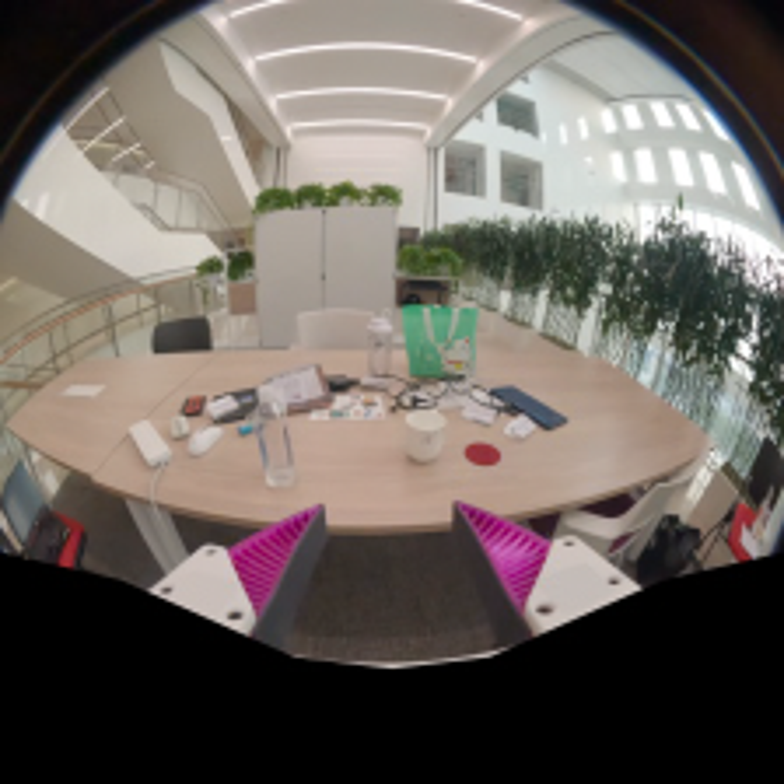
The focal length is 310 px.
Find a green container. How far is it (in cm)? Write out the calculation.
Location: (435, 341)
Edge pixels: (407, 341), (474, 341)
Span in pixels = 474 - 407 = 67 px
Physical span: about 23.6 cm
Distance = focal length * physical span / span in pixels = 310 * 23.6 / 67 = 109.2 cm
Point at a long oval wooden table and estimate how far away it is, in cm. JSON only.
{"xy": [351, 467], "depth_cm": 64.0}
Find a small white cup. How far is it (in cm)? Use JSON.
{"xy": [425, 439], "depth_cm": 63.8}
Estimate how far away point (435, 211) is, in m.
6.795
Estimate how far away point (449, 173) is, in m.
6.207
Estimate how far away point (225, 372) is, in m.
1.105
